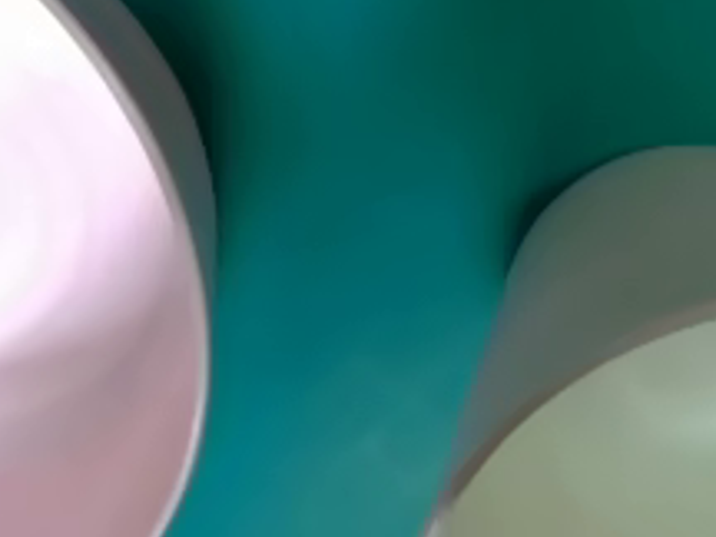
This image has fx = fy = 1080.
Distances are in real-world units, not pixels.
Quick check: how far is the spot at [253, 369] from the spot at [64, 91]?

5.5 cm.

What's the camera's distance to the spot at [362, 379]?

18.9 cm.

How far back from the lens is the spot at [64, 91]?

17.6 cm.

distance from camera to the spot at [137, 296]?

18.5 cm.

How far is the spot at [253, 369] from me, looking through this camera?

19.2 cm.

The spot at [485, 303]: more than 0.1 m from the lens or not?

Yes.

